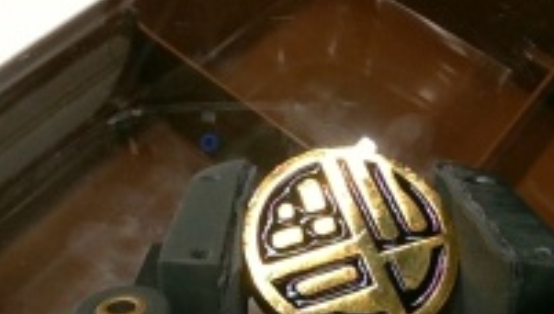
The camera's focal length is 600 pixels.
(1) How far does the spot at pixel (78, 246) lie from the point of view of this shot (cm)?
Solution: Approximately 21.8 cm
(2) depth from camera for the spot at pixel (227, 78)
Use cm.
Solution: Approximately 26.3 cm
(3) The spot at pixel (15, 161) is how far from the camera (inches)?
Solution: Approximately 8.3 in
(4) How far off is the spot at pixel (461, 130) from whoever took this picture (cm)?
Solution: Approximately 25.4 cm
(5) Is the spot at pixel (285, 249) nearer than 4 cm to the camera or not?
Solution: No
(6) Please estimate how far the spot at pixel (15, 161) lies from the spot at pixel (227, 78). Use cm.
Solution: Approximately 9.4 cm
